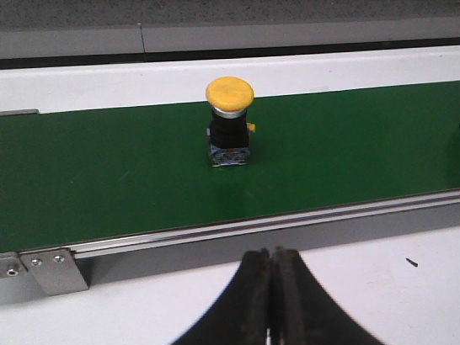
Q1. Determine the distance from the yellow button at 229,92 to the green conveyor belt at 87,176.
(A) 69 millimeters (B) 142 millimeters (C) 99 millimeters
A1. B

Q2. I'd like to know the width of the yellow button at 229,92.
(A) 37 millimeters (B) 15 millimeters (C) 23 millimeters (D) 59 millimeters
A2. A

